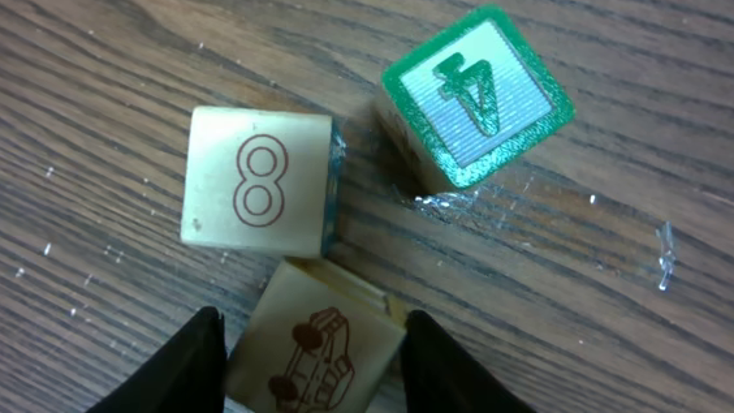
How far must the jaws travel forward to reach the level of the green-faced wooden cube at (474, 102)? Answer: Around 1.2 centimeters
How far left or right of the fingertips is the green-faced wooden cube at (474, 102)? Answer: Right 3.0 centimeters
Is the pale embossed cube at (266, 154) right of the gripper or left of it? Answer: Left
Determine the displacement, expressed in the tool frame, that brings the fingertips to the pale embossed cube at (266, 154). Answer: Left 1.2 centimeters / up 3.9 centimeters / forward 1.0 centimeters
